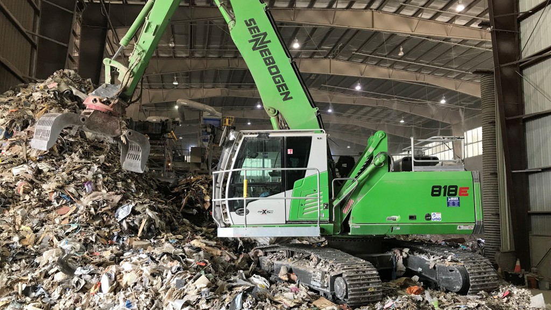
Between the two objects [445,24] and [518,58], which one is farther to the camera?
[445,24]

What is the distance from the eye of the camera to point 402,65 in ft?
72.3

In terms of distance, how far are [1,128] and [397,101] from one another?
2417 cm

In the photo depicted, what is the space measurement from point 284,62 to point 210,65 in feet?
51.3

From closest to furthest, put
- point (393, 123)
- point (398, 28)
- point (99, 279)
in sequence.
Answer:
point (99, 279) < point (398, 28) < point (393, 123)

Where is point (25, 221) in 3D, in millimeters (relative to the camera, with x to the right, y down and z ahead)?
(-4998, 1326, 7922)

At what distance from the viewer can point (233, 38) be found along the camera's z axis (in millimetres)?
7168

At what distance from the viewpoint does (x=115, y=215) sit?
862 cm

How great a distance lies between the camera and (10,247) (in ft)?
23.4

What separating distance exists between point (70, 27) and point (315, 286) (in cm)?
1278

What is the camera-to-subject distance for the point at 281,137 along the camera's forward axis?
663 centimetres

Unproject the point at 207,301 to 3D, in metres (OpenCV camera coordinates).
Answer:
(-0.93, 2.00, 5.42)

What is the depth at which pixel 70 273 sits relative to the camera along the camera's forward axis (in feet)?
21.1

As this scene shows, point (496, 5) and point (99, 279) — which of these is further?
point (496, 5)

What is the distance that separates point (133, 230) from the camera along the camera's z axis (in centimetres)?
863

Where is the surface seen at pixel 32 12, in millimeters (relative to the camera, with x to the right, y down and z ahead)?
(-7998, -4686, 13070)

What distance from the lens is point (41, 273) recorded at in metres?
6.38

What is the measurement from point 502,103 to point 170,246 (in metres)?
9.19

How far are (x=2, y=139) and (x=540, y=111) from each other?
13.4 meters

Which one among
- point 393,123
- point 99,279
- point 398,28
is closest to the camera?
point 99,279

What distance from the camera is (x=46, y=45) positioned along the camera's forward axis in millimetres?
13617

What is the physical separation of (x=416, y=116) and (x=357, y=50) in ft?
42.3

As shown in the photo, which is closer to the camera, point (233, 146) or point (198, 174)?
point (233, 146)
